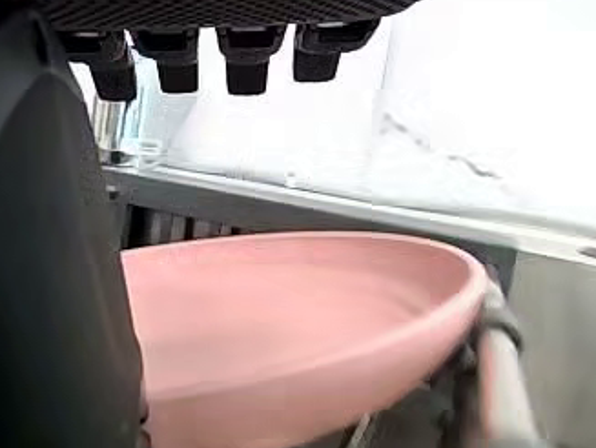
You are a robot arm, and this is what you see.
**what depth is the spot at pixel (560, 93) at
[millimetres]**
365 millimetres

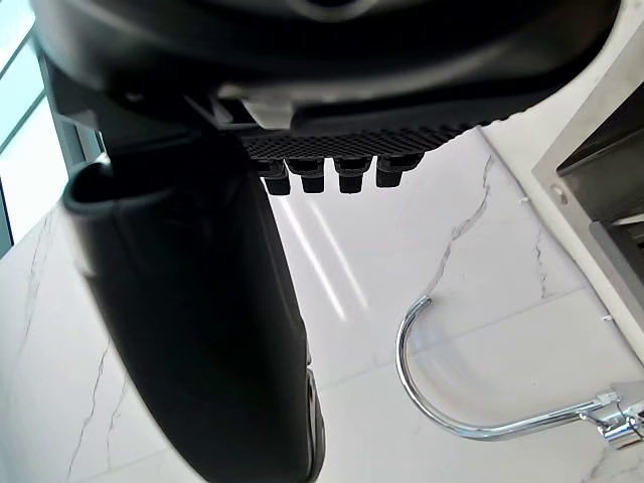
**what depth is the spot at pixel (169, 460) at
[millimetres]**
684 millimetres

